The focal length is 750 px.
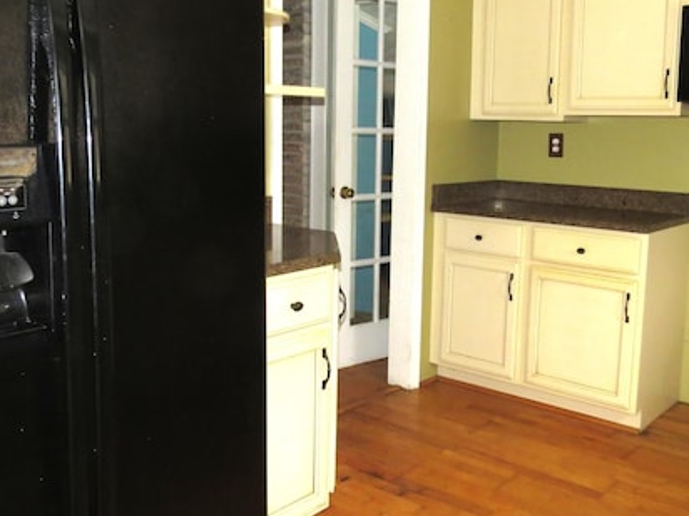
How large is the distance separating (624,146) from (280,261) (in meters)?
2.20

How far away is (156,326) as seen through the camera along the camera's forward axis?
1.56 m

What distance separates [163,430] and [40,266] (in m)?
0.46

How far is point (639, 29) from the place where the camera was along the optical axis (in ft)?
10.3

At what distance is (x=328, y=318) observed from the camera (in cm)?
227

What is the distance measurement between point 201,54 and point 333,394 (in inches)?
46.0

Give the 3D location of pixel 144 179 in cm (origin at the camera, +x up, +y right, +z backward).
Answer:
(16, -39, -149)

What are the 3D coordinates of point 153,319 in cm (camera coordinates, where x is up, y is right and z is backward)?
(-12, -39, -155)

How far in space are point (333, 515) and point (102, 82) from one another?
169 cm

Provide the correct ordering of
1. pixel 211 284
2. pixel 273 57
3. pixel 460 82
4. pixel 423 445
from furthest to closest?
pixel 460 82 → pixel 423 445 → pixel 273 57 → pixel 211 284

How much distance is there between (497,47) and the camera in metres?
3.59

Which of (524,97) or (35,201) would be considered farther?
(524,97)

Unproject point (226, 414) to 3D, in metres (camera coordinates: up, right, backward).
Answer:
(-0.36, -0.27, -1.75)

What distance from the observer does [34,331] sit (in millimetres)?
1362

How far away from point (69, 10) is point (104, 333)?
0.59m

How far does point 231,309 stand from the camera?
1717mm

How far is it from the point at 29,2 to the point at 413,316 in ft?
8.62

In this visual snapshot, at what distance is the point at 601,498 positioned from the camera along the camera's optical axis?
2.65 m

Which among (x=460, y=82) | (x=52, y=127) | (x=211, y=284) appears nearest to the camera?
(x=52, y=127)

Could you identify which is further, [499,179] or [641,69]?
[499,179]

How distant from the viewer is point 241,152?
167 centimetres

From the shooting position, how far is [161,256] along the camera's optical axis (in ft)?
5.07

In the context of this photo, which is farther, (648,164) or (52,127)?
(648,164)
